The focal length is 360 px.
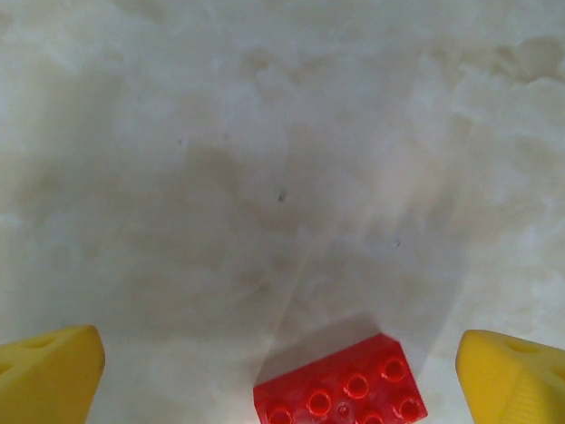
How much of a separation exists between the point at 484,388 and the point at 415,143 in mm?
122

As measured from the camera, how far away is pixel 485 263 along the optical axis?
0.17m

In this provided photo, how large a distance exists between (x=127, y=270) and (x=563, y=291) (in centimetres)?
20.8

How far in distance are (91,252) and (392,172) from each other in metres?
0.14

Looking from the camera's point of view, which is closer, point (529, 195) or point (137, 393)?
point (137, 393)

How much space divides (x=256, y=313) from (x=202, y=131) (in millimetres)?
88

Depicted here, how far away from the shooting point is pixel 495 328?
0.17m

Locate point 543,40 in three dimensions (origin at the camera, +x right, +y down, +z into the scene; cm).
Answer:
(14.1, -9.3, 19.5)

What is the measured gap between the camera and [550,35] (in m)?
0.20

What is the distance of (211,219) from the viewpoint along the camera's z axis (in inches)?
6.38

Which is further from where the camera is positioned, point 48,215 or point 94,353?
point 48,215

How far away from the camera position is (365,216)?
6.69 inches

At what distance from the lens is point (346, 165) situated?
6.80 inches

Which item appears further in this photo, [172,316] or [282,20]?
[282,20]

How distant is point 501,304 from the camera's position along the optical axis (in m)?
0.17

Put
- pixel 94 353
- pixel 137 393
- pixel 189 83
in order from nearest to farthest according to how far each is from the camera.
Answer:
1. pixel 94 353
2. pixel 137 393
3. pixel 189 83

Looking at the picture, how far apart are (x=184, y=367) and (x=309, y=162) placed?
10.7cm

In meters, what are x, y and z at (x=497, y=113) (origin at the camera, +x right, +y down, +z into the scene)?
(0.111, -0.051, 0.185)

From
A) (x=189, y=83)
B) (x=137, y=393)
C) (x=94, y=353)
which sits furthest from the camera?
(x=189, y=83)

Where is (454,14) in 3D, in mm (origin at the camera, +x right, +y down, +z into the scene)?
(92, -106, 191)

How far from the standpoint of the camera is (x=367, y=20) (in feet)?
0.61

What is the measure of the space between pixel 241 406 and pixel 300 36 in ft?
0.58

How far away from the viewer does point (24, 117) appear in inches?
6.30
